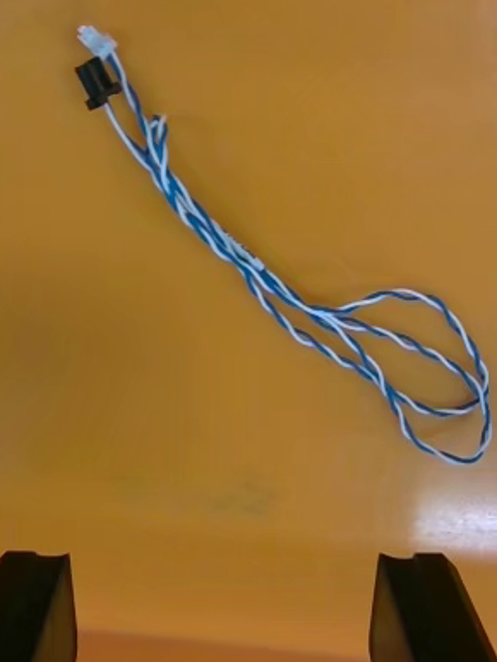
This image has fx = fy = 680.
larger camera distance the spot at pixel (175, 187) or the spot at pixel (364, 558) ... the spot at pixel (364, 558)
closer one (the spot at pixel (475, 534), the spot at pixel (431, 213)) ... the spot at pixel (431, 213)
depth at the spot at pixel (230, 254) ... 7.1 inches
the spot at pixel (134, 529) z-depth ... 9.0 inches
camera range to the spot at pixel (173, 643) ... 9.8 inches
real distance the spot at pixel (431, 213) to the spot at pixel (134, 529) ... 5.4 inches
